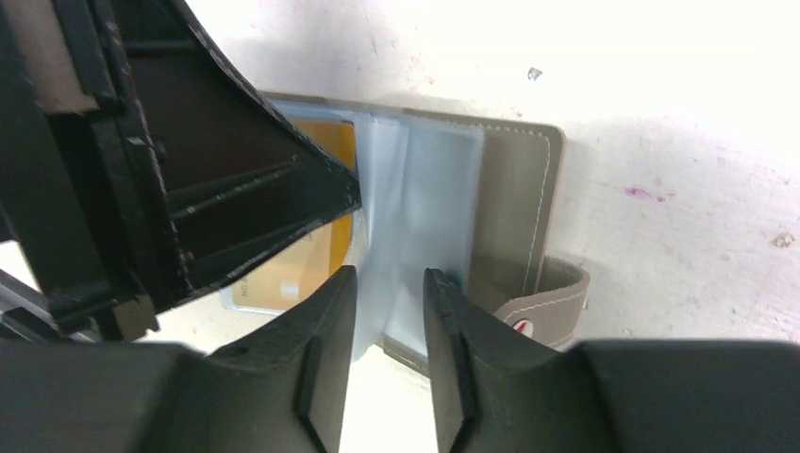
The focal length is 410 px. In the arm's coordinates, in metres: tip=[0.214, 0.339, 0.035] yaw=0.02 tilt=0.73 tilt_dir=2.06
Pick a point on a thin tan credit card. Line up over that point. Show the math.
Thin tan credit card: at (275, 287)
Spot straight below the gripper: (408, 259)
Offset right in the picture ≈ -0.059 m
Offset up in the picture ≈ -0.017 m
Picture right, in the arm's axes = (cos(yaw), sin(yaw)) = (cos(0.02), sin(0.02)) = (1.000, 0.020)
Picture up, in the arm's axes = (-sin(yaw), cos(yaw)) = (-0.020, 1.000)
Move = offset right * picture right + offset up * picture up = -0.059 * (1.000, 0.020) + (-0.017) * (-0.020, 1.000) = (-0.059, -0.018) m
New position = tip + move = (0.214, 0.339) + (-0.059, -0.018) = (0.155, 0.321) m
Length of the move = sqrt((-0.059)^2 + (-0.018)^2) = 0.062 m
Lined up to begin with (within 0.02 m)? 0.062 >= 0.02, so no
